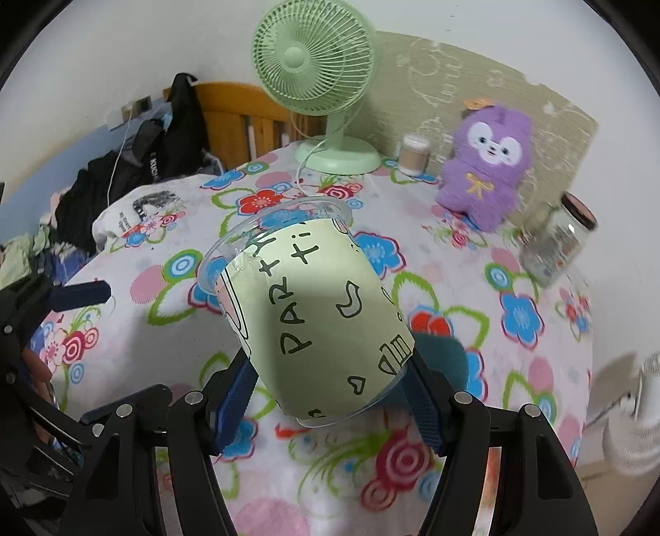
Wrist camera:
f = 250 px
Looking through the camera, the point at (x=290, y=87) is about 302 mm away.
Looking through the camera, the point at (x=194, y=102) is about 663 mm away.
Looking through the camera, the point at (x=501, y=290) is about 289 mm away.
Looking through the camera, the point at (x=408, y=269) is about 299 mm away.
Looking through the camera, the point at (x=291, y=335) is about 81 mm away.
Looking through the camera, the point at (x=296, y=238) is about 86 mm away.
